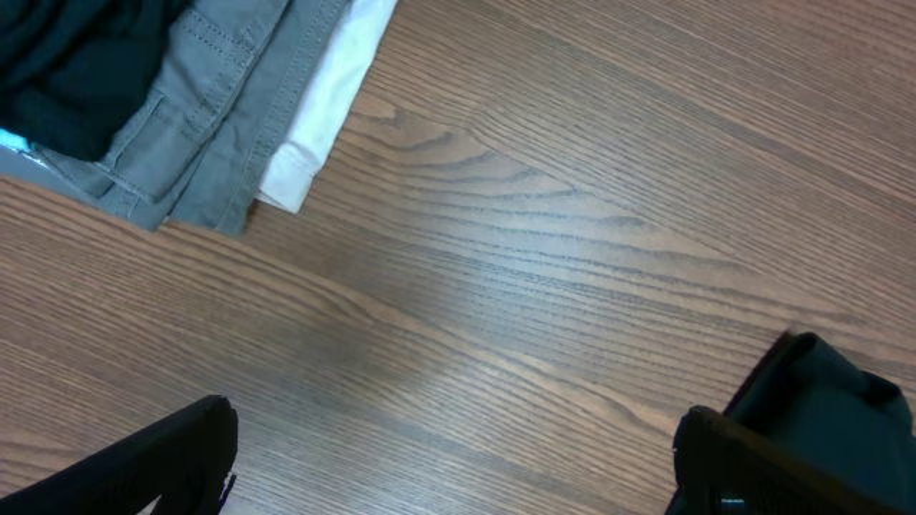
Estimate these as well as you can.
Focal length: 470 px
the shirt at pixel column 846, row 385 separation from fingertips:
14.7 inches
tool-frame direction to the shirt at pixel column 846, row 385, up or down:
down
